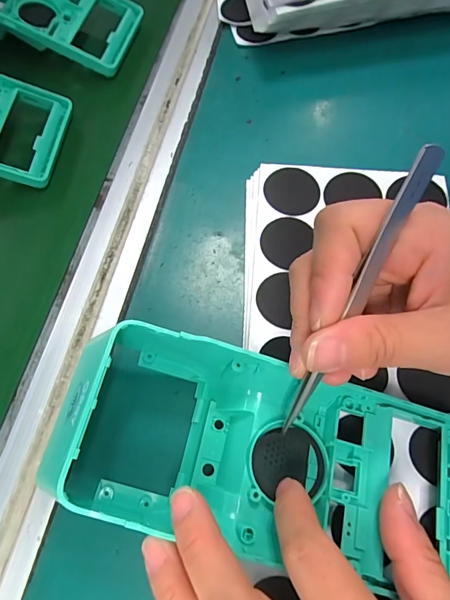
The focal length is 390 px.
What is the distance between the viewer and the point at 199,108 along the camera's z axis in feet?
1.012

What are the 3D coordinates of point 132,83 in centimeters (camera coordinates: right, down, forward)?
(-7.8, -17.8, 33.5)

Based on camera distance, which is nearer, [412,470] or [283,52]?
[412,470]

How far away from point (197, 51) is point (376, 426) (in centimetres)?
31.6

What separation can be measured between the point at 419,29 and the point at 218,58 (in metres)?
0.174

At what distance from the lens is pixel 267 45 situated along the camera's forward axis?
34.3 cm

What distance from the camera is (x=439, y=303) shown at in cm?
15.2

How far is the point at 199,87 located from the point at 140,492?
0.292m

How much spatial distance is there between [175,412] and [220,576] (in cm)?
9.7

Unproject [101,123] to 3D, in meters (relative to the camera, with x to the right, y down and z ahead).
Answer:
(-0.101, -0.140, 0.319)

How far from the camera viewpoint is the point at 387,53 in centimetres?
35.2

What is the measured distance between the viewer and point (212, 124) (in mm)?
303

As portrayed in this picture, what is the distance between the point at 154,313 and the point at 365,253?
12.5cm

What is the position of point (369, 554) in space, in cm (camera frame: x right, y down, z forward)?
(5.8, 10.4, 15.9)

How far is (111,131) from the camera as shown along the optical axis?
0.319 m

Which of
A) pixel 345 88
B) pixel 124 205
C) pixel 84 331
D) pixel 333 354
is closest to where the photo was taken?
pixel 333 354

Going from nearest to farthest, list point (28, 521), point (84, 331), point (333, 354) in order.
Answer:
point (333, 354) < point (28, 521) < point (84, 331)

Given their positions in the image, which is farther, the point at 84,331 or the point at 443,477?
the point at 84,331

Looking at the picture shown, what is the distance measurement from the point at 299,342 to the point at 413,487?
98 mm

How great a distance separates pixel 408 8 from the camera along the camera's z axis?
1.120 ft

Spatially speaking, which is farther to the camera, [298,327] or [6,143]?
[6,143]

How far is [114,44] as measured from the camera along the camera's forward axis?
0.330 m

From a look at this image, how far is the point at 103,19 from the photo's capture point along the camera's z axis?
1.160 feet
